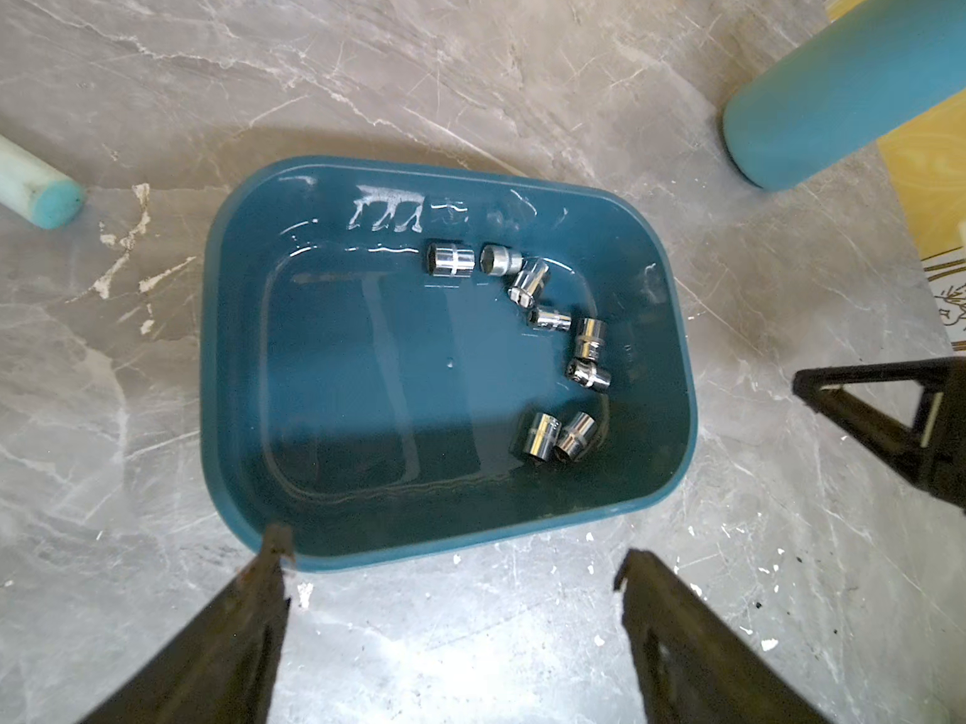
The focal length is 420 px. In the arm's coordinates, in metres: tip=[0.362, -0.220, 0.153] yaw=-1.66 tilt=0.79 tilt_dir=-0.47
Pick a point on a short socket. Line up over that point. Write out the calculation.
Short socket: pixel (582, 372)
Where the gripper would land: (358, 505)
Error right in the image ≈ 0.140 m
Error up in the image ≈ 0.071 m
Image right, in the arm's axes = (cos(yaw), sin(yaw)) = (cos(-1.66), sin(-1.66)) = (-0.089, -0.996)
Image up, in the arm's axes = (-sin(yaw), cos(yaw)) = (0.996, -0.089)
Move = error right × image right + error up × image up = 0.140 × (-0.089, -0.996) + 0.071 × (0.996, -0.089) = (0.058, -0.146) m
New position = tip + move = (0.362, -0.220) + (0.058, -0.146) = (0.420, -0.366) m
Distance to move = √(0.058² + (-0.146)²) = 0.157 m
Lined up to begin with (within 0.02 m)? 0.157 ≥ 0.02, so no
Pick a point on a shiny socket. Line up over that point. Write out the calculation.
Shiny socket: pixel (578, 434)
Where the gripper would land: (358, 505)
Error right in the image ≈ 0.131 m
Error up in the image ≈ 0.034 m
Image right, in the arm's axes = (cos(yaw), sin(yaw)) = (cos(-1.66), sin(-1.66)) = (-0.089, -0.996)
Image up, in the arm's axes = (-sin(yaw), cos(yaw)) = (0.996, -0.089)
Move = error right × image right + error up × image up = 0.131 × (-0.089, -0.996) + 0.034 × (0.996, -0.089) = (0.022, -0.134) m
New position = tip + move = (0.362, -0.220) + (0.022, -0.134) = (0.384, -0.354) m
Distance to move = √(0.022² + (-0.134)²) = 0.136 m
Lined up to begin with (within 0.02 m)? 0.136 ≥ 0.02, so no
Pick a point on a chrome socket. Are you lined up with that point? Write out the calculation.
Chrome socket: pixel (448, 257)
Where the gripper would land: (358, 505)
Error right in the image ≈ 0.045 m
Error up in the image ≈ 0.129 m
Image right, in the arm's axes = (cos(yaw), sin(yaw)) = (cos(-1.66), sin(-1.66)) = (-0.089, -0.996)
Image up, in the arm's axes = (-sin(yaw), cos(yaw)) = (0.996, -0.089)
Move = error right × image right + error up × image up = 0.045 × (-0.089, -0.996) + 0.129 × (0.996, -0.089) = (0.124, -0.056) m
New position = tip + move = (0.362, -0.220) + (0.124, -0.056) = (0.486, -0.276) m
Distance to move = √(0.124² + (-0.056)²) = 0.136 m
Lined up (within 0.02 m)? 0.136 ≥ 0.02, so no
